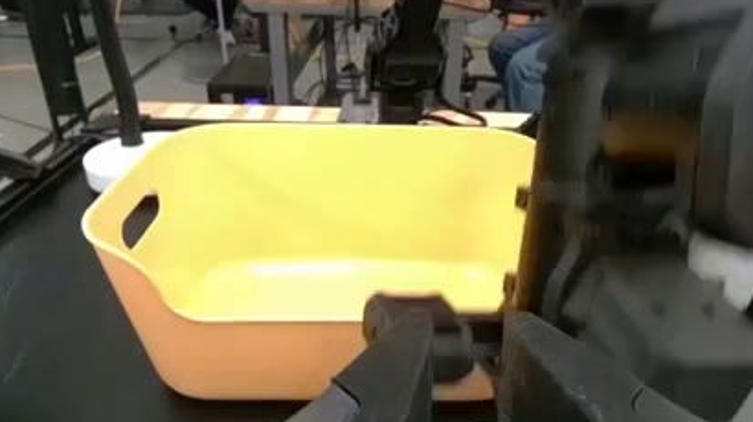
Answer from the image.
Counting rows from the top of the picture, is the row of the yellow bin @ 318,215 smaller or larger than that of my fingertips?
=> Smaller
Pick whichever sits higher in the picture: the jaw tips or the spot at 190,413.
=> The jaw tips
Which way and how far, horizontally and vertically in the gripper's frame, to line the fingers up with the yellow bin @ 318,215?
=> Left 9.4 centimeters; down 10.0 centimeters
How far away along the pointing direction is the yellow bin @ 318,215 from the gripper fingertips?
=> About 38.8 centimeters
